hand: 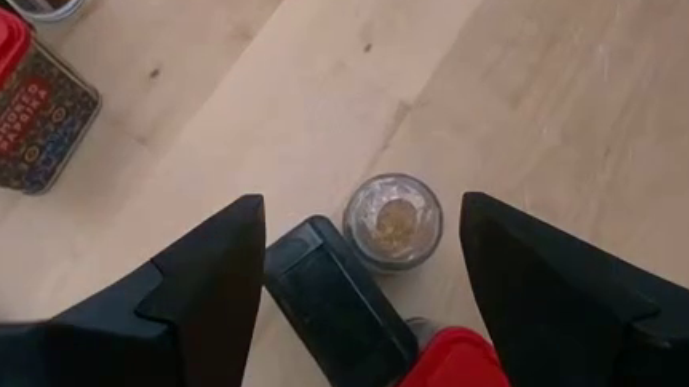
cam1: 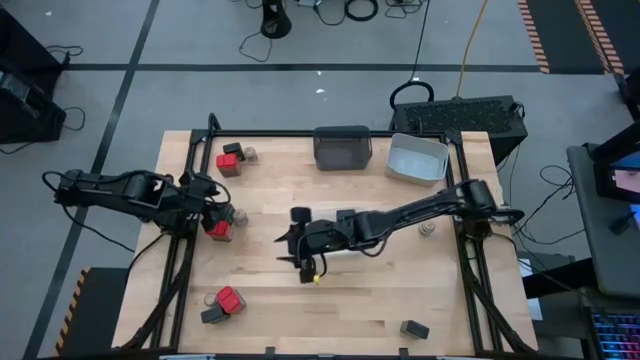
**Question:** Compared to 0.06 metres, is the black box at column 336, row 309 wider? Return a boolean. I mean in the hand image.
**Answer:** false

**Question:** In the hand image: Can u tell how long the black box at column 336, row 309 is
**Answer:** 0.058 metres

